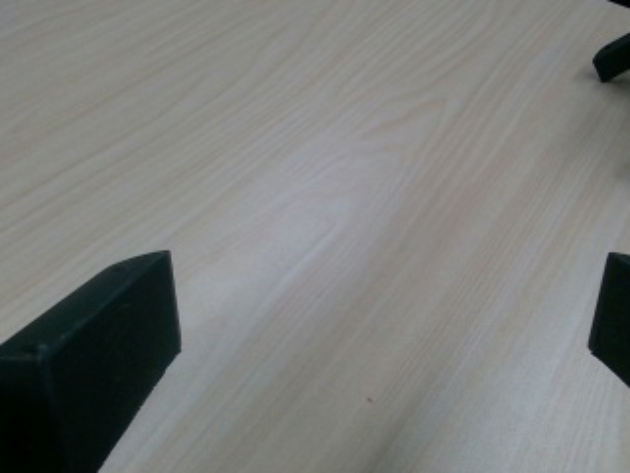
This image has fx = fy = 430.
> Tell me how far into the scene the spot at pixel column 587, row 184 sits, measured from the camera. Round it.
24 cm
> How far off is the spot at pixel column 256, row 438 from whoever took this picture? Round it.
17 cm
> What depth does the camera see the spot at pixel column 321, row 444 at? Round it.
17 cm
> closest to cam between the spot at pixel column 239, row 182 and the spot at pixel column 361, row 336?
the spot at pixel column 361, row 336
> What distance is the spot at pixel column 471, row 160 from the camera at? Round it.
25 cm
